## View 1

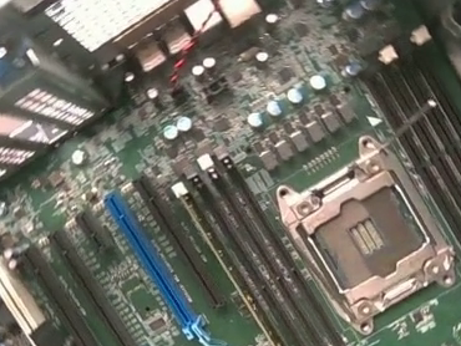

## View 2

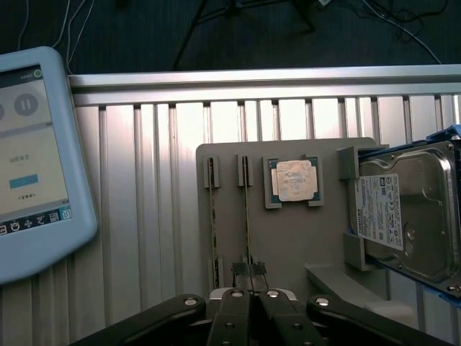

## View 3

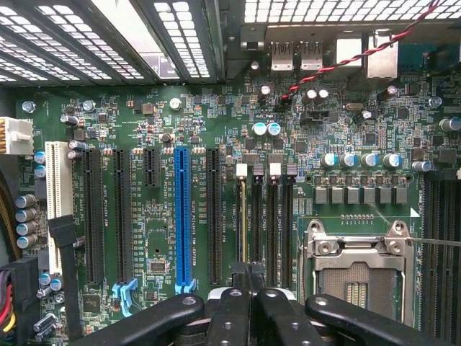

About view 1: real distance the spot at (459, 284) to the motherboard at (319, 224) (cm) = 9.2
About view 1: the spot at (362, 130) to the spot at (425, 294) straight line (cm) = 10.5
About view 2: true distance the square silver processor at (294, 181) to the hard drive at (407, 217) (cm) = 11.4
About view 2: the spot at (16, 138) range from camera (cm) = 28.7
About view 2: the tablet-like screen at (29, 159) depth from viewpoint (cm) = 28.6
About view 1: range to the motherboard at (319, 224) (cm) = 28.6
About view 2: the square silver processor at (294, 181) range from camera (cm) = 30.5
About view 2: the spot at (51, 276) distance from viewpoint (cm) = 31.1
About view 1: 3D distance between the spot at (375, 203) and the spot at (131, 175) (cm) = 14.5
